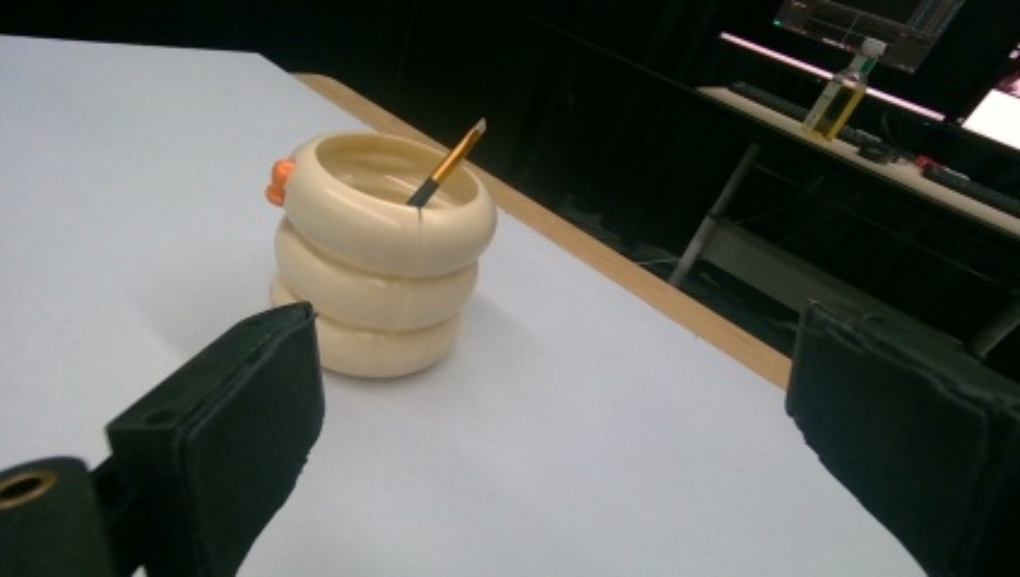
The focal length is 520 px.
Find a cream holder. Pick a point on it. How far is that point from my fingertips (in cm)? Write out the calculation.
Where the fingertips would meet: at (549, 328), depth ≈ 11.2 cm
Cream holder: at (383, 246), depth ≈ 22.1 cm
Forward = object depth - fingertip depth = 22.1 - 11.2 = 10.9 cm
Right of the fingertips ≈ -6.1 cm
Down from the fingertips ≈ -2.7 cm
Distance = √(forward² + right² + down²) = √(10.9² + (-6.1)² + (-2.7)²) = 12.8 cm
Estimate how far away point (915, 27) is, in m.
1.258
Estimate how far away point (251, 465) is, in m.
0.068
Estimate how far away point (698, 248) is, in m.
1.663
